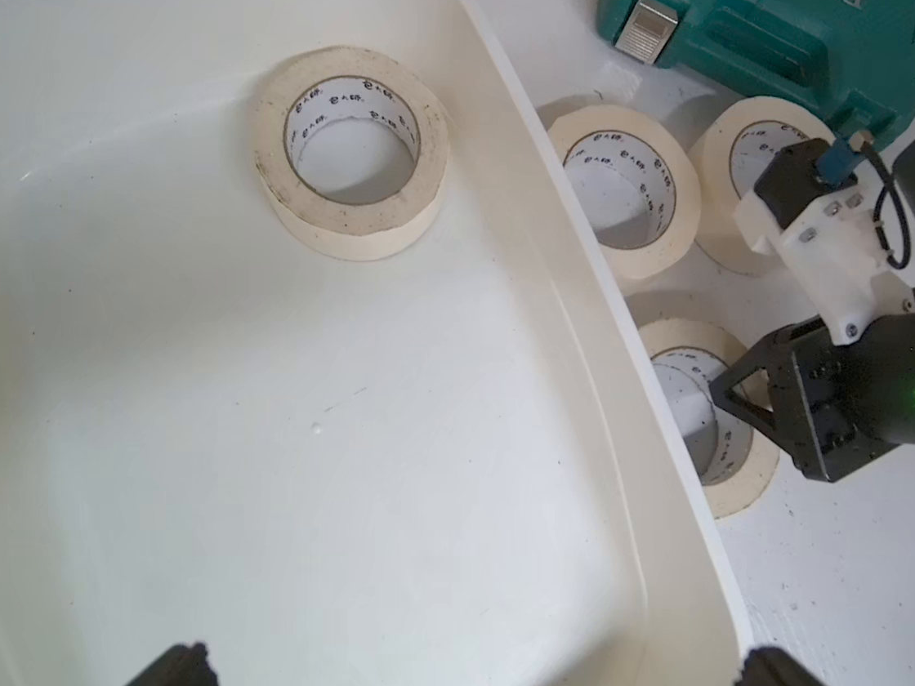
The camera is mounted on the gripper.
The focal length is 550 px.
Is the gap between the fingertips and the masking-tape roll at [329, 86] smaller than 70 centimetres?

yep

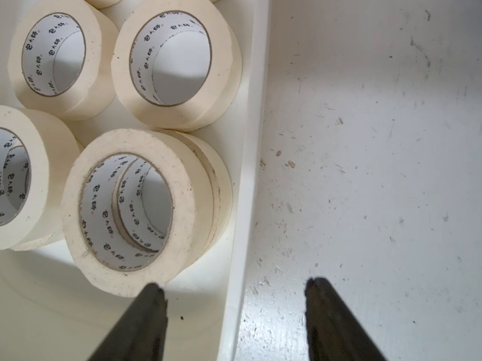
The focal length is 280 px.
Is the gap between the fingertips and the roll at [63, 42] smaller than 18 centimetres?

nope

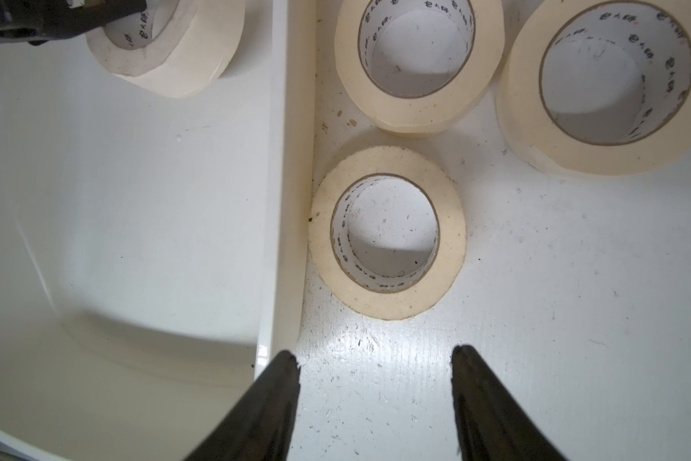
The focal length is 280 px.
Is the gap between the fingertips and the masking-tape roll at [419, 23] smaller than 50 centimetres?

yep

